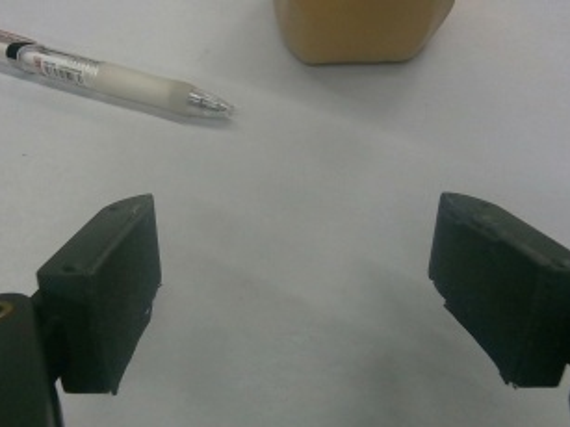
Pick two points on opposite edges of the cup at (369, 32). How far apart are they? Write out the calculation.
Physical span: about 5.8 cm
Opposite edges: (281, 32), (435, 32)
Span in the image = 435 - 281 = 154 px
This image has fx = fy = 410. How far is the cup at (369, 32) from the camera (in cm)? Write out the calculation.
Depth = focal length * physical span / span in the image = 410 * 5.8 / 154 = 15.4 cm
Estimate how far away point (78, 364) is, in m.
0.068
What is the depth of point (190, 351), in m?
0.111
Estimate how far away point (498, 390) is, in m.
0.104
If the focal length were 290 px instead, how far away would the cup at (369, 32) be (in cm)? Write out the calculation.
Depth = focal length * physical span / span in the image = 290 * 5.8 / 154 = 10.9 cm
